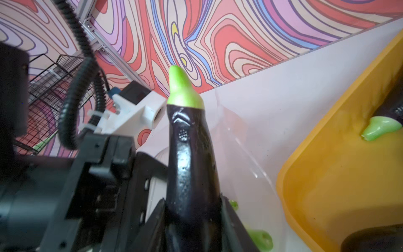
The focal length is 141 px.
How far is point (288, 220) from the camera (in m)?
0.15
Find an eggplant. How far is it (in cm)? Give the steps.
Position in the image: (191, 163)
Edge pixels: (168, 158), (215, 158)
Size in the image = 215 - 168 = 47 px
Real size ≈ 3.1 cm
Depth = focal length × real size / size in the image = 141 × 3.1 / 47 = 9.3 cm
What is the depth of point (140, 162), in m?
0.12
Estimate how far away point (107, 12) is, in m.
0.51
